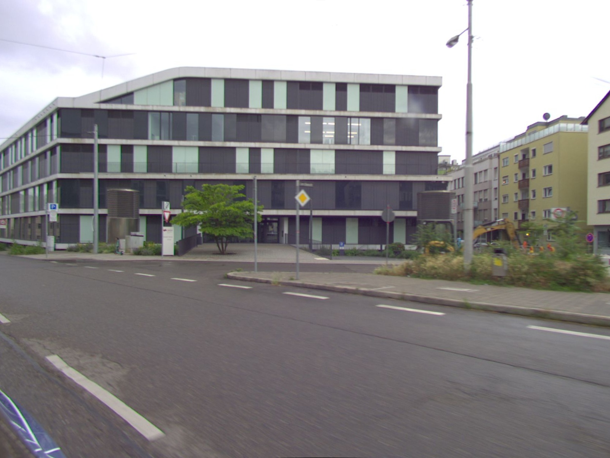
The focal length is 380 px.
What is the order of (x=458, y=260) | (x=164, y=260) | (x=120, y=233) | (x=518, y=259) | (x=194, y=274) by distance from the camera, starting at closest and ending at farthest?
(x=518, y=259) < (x=458, y=260) < (x=194, y=274) < (x=164, y=260) < (x=120, y=233)

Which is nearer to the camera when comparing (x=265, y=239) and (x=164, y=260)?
(x=164, y=260)

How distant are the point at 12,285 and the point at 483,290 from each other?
16.3 metres

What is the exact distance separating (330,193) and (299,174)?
15.0ft

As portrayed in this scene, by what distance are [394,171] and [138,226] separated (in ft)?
87.9

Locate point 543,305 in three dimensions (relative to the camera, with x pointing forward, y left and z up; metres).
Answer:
(7.89, -5.10, -1.59)

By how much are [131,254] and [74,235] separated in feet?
53.0

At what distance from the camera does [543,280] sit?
1123cm

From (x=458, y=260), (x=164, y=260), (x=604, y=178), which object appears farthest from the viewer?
(x=604, y=178)

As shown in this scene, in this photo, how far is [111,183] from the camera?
4084 cm

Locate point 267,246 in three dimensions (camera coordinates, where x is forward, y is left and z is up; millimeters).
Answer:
(41779, 4080, -1892)

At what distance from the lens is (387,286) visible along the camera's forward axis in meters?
11.8

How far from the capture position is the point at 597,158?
3865 centimetres

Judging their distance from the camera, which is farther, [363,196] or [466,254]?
[363,196]

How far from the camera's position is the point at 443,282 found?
43.3 feet

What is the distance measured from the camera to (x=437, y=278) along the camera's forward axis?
13521 millimetres

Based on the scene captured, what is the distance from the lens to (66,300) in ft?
34.0

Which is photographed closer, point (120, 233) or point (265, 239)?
point (120, 233)

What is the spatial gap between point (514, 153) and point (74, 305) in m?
59.1

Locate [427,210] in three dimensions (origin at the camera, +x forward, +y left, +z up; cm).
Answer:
(3263, -1074, 155)

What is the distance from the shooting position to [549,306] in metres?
7.80

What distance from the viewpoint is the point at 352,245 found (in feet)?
138

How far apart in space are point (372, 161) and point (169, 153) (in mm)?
22211
